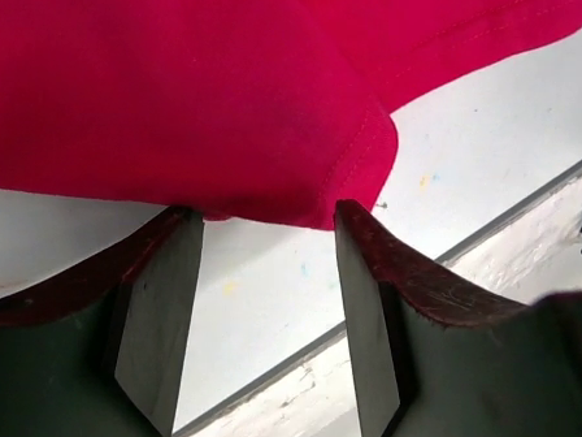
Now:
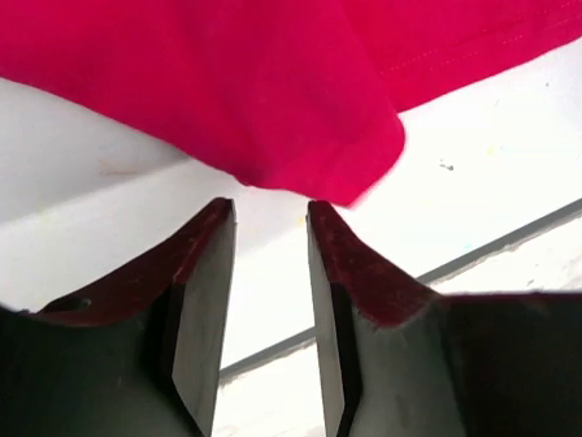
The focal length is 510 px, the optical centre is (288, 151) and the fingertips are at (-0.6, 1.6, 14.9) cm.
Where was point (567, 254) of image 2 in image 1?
[502, 258]
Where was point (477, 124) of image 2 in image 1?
[410, 157]
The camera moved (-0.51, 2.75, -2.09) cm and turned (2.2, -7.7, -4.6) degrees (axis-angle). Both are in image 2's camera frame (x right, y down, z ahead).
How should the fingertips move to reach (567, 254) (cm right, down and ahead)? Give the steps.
In image 1: (502, 258)
Lens distortion: small
Without the rotation = (502, 258) rotated by (-2.2, 7.7, 4.6) degrees = (579, 308)
Parallax in y = 308 - 254 = 54 px
Pixels from centre = 308 - 151 = 157 px
Depth = (focal length · move down - pixels from centre · move ahead) / parallax = (510 · 2.75 - 157 · (-2.09)) / 54 = (1402.5 - (-328.13)) / 54 = 1730.63 / 54 = 32.0 cm
Right of the camera ≈ 17.7 cm
Down from the camera ≈ 6.5 cm
Offset = (right, down, depth) - fingertips = (17.7, 6.5, 32.0) - (-0.6, 1.6, 14.9) = (18.3, 4.9, 17.1) cm
Between the fingers? no
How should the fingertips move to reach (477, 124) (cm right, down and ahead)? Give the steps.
In image 1: (410, 157)
Lens distortion: small
Without the rotation = (410, 157) rotated by (-2.2, 7.7, 4.6) degrees = (484, 190)
Parallax in y = 190 - 124 = 66 px
Pixels from centre = 190 - 151 = 39 px
Depth = (focal length · move down - pixels from centre · move ahead) / parallax = (510 · 2.75 - 39 · (-2.09)) / 66 = (1402.5 - (-81.51)) / 66 = 1484.01 / 66 = 22.5 cm
Right of the camera = (x - centre x) · depth / focal length = (477 - 288) · 22.5 / 510 = 8.3 cm
Down from the camera = (y - centre y) · depth / focal length = (124 - 151) · 22.5 / 510 = -1.2 cm
Offset = (right, down, depth) - fingertips = (8.3, -1.2, 22.5) - (-0.6, 1.6, 14.9) = (8.9, -2.8, 7.6) cm
Between the fingers? no
